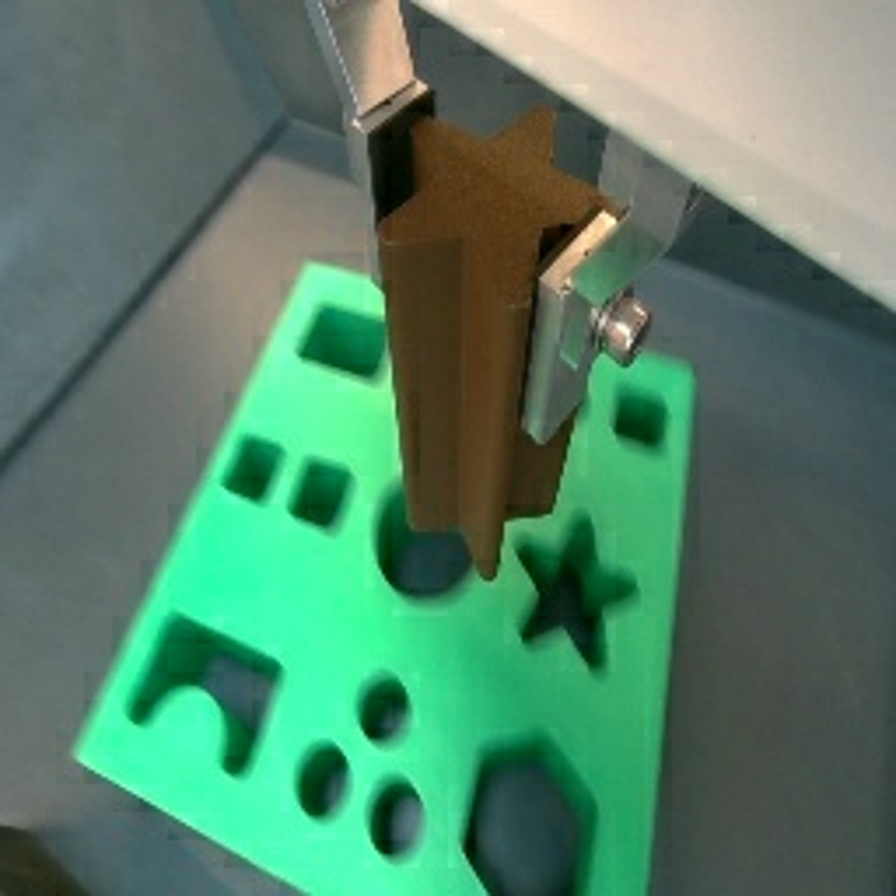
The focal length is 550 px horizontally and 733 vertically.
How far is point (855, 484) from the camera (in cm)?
31.3
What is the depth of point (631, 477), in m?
0.27
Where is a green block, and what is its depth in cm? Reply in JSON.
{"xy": [302, 673], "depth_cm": 23.8}
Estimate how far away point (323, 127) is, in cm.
48.3
